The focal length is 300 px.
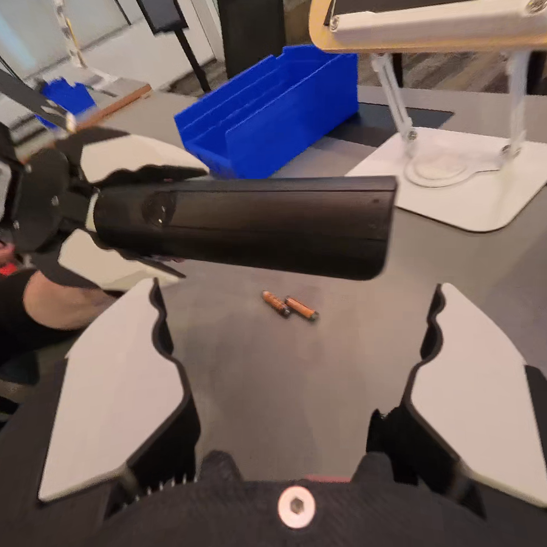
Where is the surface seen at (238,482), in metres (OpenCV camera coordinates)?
(-0.006, 0.036, 0.051)

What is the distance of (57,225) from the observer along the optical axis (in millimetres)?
214

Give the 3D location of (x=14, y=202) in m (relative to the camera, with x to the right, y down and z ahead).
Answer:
(-0.183, -0.049, 0.240)

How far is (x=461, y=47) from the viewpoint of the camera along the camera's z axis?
256mm

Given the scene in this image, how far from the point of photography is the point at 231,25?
55.34 inches

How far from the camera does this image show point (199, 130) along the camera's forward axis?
0.64 metres

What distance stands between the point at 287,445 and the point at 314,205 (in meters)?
0.20

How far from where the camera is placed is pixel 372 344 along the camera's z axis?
270 mm

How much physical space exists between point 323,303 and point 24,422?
277 millimetres

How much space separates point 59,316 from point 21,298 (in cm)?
4.7

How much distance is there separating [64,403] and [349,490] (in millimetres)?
65

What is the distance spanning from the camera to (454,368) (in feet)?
0.25

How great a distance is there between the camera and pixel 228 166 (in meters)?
0.50

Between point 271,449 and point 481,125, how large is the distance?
0.50 m

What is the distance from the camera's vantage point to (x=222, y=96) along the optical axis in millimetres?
640

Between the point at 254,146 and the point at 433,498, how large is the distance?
0.51 m

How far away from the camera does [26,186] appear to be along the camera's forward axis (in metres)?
0.23

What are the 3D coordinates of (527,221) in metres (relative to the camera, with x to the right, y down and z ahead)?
(0.262, -0.052, 0.295)
